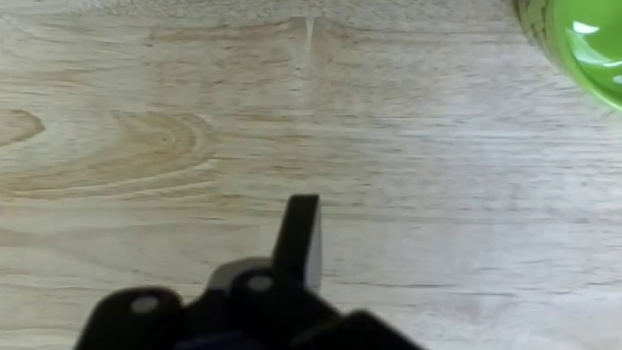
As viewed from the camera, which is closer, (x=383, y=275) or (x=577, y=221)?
(x=577, y=221)

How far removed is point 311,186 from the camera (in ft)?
1.175

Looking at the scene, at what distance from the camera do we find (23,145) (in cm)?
37.7

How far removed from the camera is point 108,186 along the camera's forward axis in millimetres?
377

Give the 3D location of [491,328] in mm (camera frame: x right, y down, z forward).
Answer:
(103, 87, 368)

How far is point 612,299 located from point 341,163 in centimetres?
16.9

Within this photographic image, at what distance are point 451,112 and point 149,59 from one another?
0.527ft

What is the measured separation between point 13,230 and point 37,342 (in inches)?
2.87

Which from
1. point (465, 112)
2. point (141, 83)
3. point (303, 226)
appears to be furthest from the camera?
point (141, 83)

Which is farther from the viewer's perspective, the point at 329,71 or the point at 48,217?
the point at 48,217

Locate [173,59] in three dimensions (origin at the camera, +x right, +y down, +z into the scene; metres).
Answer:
(-0.071, -0.061, 0.348)

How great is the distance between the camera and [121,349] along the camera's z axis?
0.334ft

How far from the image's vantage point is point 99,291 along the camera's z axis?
40.0 cm

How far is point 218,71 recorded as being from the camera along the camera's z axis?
346 millimetres

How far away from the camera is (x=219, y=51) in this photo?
34.3 centimetres

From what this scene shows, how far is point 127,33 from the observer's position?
0.347m

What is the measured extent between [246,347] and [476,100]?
0.243 metres

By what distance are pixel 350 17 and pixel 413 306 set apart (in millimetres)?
166

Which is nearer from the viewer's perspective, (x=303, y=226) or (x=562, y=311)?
(x=303, y=226)

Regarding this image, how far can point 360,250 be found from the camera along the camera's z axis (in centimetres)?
36.5

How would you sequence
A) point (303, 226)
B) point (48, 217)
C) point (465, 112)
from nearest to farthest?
point (303, 226), point (465, 112), point (48, 217)

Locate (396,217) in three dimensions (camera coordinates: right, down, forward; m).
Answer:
(0.047, 0.023, 0.356)

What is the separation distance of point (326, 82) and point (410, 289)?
0.415 feet
